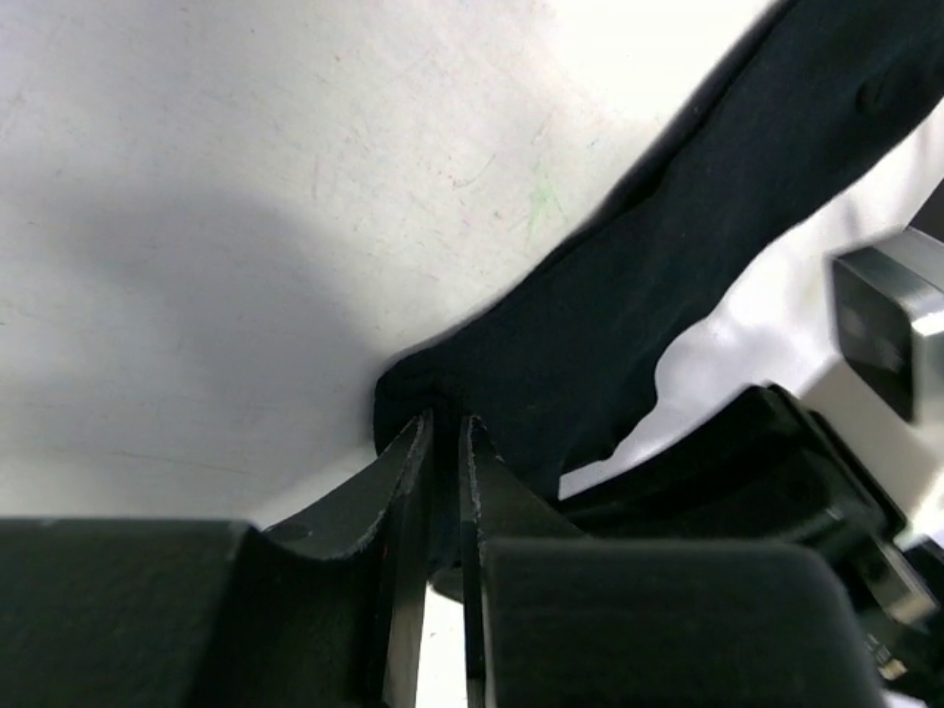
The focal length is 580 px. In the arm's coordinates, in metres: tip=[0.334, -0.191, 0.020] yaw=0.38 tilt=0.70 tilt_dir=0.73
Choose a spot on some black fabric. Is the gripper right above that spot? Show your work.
Black fabric: at (834, 80)
Where the gripper would land: (430, 410)
Error right in the image ≈ 0.145 m
Error up in the image ≈ 0.067 m
Image right, in the arm's axes = (cos(yaw), sin(yaw)) = (cos(0.38), sin(0.38)) = (0.929, 0.371)
Image up, in the arm's axes = (-sin(yaw), cos(yaw)) = (-0.371, 0.929)
Move = error right × image right + error up × image up = 0.145 × (0.929, 0.371) + 0.067 × (-0.371, 0.929) = (0.110, 0.116) m
Target = tip + move = (0.334, -0.191) + (0.110, 0.116) = (0.444, -0.075) m
Distance to move = √(0.110² + 0.116²) = 0.160 m
Lined up (within 0.02 m)? 0.160 ≥ 0.02, so no
